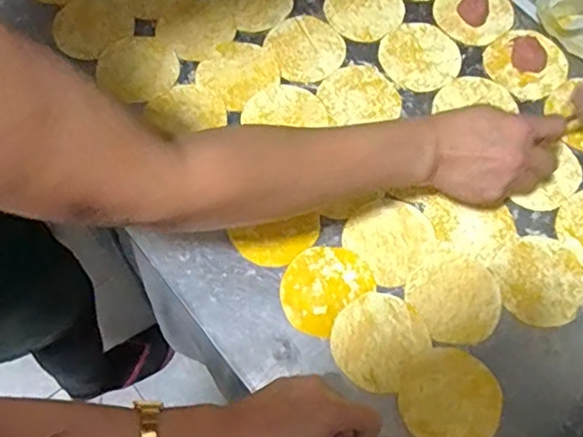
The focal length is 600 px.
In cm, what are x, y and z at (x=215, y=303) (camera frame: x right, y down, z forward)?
(-6.7, 7.5, 53.3)

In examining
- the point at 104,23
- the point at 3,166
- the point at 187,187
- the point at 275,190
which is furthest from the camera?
the point at 104,23

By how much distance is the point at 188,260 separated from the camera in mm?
545

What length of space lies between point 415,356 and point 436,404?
0.137 ft

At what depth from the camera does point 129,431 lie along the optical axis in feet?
1.237

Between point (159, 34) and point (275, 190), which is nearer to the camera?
point (275, 190)

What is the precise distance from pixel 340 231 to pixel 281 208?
14.2cm

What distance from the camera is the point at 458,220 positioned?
1.866ft

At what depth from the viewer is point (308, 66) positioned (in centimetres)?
63.3

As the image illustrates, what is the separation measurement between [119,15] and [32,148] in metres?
0.396

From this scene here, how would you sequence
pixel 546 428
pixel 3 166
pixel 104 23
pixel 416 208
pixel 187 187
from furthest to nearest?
pixel 104 23 > pixel 416 208 > pixel 546 428 > pixel 187 187 > pixel 3 166

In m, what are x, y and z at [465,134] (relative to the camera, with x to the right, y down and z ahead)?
(0.142, -0.068, 0.492)

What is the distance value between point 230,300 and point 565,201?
13.01 inches

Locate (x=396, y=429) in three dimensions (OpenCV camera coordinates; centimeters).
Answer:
(8.6, 17.2, 49.2)

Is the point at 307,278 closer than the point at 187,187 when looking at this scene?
No

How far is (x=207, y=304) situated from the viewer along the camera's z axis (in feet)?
1.750

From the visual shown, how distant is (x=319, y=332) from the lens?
523 mm

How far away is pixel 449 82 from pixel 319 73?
13.5cm

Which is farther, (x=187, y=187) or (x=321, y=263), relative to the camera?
(x=321, y=263)

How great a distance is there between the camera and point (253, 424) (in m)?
0.413

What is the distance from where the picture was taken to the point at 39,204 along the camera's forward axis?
0.337 metres

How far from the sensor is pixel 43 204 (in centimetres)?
33.7

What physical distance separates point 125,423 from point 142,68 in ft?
1.243
